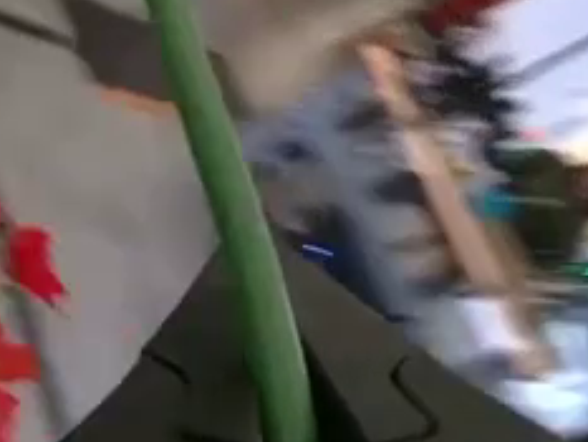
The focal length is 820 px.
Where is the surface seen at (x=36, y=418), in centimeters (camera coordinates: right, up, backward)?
(-57.8, -44.2, -181.0)

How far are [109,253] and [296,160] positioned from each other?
0.962 meters

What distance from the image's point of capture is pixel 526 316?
280.3 cm

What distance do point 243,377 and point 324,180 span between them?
297.9 cm

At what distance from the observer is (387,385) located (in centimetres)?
7.0

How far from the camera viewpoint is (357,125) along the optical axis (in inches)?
118.30

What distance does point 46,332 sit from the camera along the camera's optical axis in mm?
1973

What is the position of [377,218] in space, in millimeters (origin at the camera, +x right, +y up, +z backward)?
(275, 15, -2931)

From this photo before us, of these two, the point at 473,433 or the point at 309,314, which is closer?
the point at 473,433

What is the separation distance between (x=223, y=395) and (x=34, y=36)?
267.3cm

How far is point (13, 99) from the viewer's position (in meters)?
2.273

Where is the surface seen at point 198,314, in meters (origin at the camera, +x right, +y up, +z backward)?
(-0.010, -0.009, -0.082)

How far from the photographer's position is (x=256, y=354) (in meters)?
0.074

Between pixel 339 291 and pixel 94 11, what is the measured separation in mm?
3097

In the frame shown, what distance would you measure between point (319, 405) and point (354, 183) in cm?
292.5

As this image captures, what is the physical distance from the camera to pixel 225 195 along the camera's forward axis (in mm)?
84

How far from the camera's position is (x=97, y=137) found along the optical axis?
2.591m

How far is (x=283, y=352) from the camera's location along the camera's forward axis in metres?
0.076
